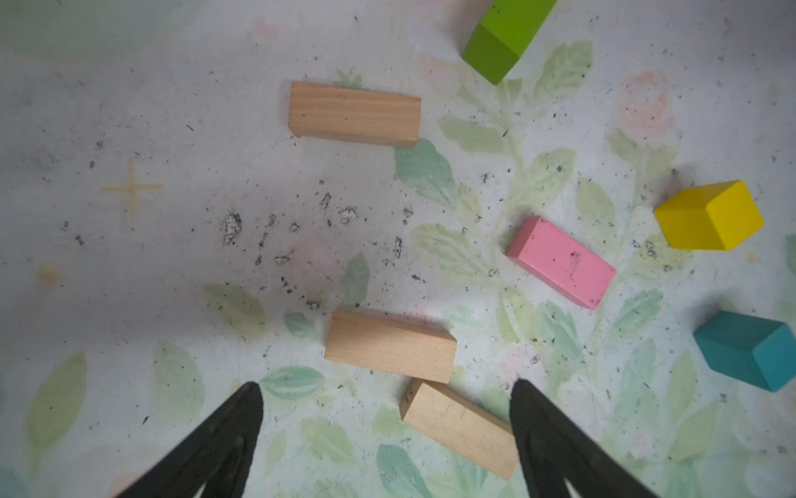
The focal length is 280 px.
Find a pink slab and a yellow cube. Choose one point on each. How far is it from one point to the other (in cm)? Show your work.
Pink slab: at (545, 251), depth: about 17.0 cm
Yellow cube: at (711, 216), depth: about 16.4 cm
Offset in the image plane: about 9.5 cm
Depth offset = 17.0 - 16.4 = 0.6 cm
Distance = sqrt(offset in the image plane^2 + depth offset^2) = sqrt(9.5^2 + 0.6^2) = 9.5 cm
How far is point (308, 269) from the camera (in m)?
0.173
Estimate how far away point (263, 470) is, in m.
0.170
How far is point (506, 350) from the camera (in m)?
0.184
